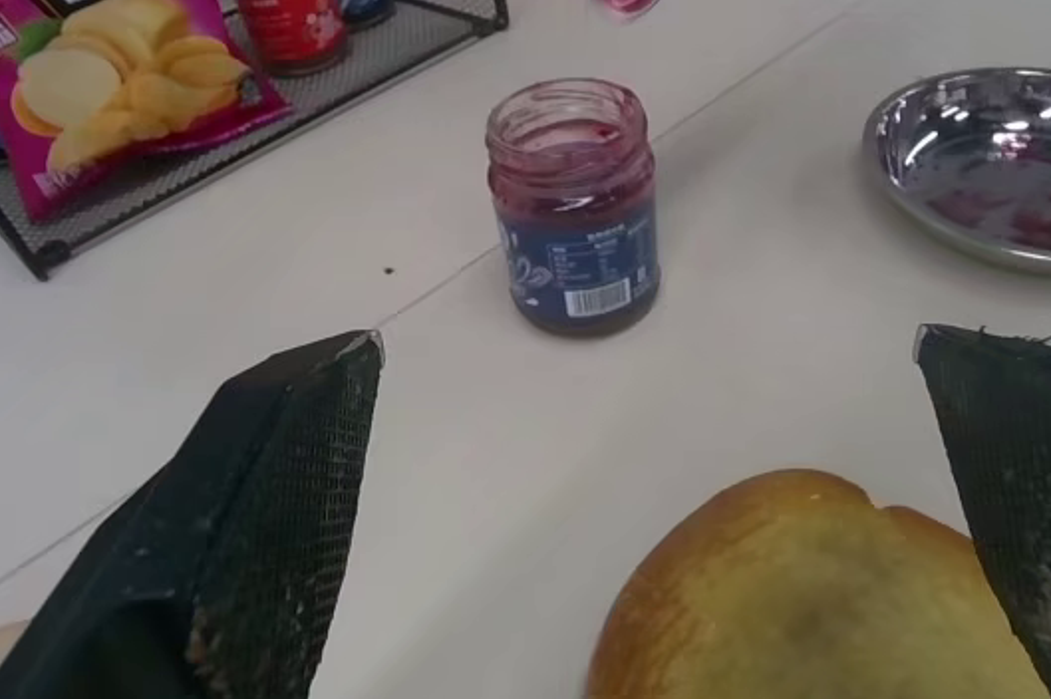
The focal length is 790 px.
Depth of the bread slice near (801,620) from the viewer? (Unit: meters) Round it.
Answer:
0.19 m
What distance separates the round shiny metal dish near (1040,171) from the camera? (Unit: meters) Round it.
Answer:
0.33 m
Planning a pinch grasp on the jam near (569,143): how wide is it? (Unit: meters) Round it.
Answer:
0.05 m
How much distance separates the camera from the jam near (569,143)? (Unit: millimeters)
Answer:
255 mm
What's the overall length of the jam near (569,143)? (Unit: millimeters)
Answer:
90 mm
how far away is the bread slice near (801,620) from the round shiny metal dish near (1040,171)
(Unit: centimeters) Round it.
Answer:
24 cm
